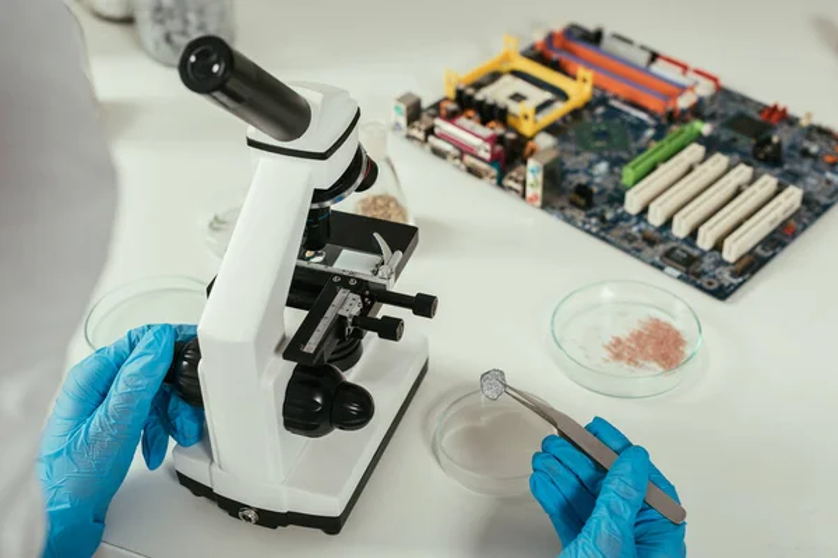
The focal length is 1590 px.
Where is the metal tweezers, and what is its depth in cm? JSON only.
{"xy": [595, 451], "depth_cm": 99.9}
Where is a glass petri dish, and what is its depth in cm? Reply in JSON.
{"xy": [625, 338], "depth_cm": 114.6}
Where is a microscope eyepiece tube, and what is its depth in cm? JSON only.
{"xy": [243, 88], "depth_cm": 85.8}
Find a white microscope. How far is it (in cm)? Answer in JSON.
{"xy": [298, 313], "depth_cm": 97.7}
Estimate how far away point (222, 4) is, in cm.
139.0
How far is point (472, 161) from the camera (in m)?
1.29
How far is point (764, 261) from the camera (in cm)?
120.1
